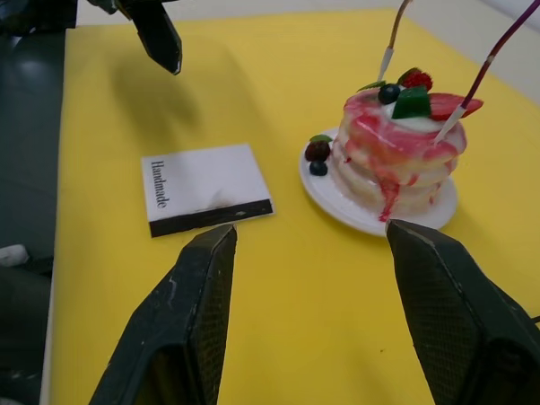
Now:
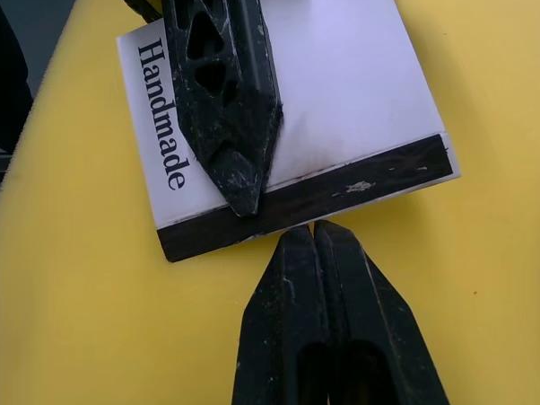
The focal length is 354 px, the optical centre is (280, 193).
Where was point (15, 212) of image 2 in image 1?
[58, 201]
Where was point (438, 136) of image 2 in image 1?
moved
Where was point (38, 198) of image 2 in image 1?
[68, 194]
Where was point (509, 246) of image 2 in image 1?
[282, 171]
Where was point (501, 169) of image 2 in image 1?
[278, 146]
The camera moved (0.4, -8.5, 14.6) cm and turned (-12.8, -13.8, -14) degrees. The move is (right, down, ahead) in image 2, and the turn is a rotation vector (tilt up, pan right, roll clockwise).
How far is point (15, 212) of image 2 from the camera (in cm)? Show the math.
Same point in image 1: (58, 201)
Lens distortion: small
With the camera's turn undone = (58, 201) rotated by (12.8, 13.8, 14) degrees = (171, 84)
Parallax in x = 171 - 15 = 156 px
Pixels from centre = 171 - 280 = -109 px
Depth = (focal length · move right - pixels from centre · move ahead) / parallax = (354 · 0.4 - (-109) · 14.6) / 156 = (141.6 - (-1591.4)) / 156 = 1733 / 156 = 11.1 cm
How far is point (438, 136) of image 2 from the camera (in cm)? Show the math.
Same point in image 1: it moved, so can't triangulate
Depth ≈ 9.1 cm
